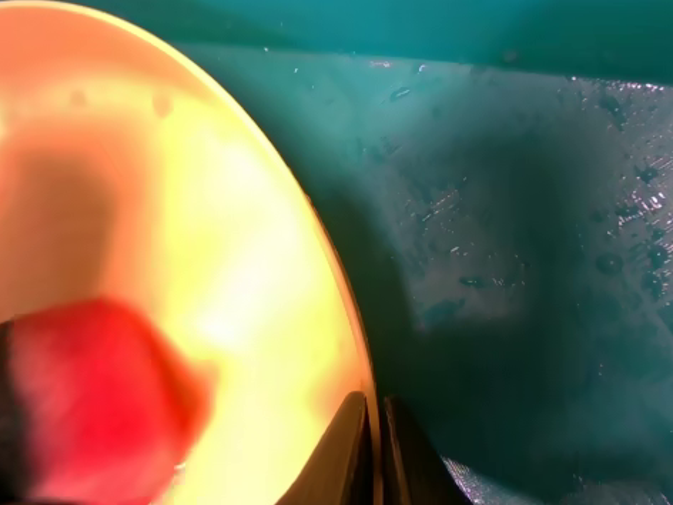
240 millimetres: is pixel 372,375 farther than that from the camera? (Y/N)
N
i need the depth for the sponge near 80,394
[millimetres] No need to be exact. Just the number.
109
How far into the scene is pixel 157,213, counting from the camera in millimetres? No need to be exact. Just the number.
120
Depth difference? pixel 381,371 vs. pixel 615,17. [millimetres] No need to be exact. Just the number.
30
